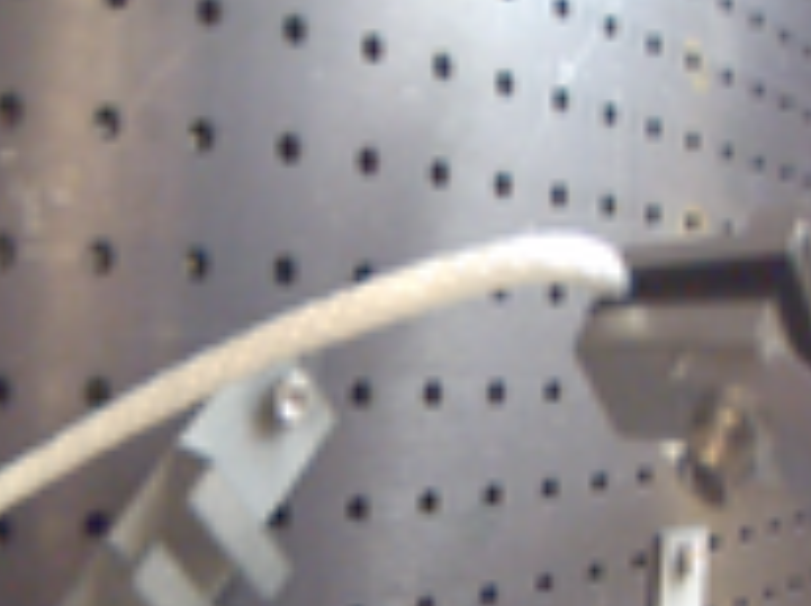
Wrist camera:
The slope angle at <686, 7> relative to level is 0°.
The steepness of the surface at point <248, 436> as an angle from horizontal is 2°.
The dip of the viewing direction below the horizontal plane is 56°.
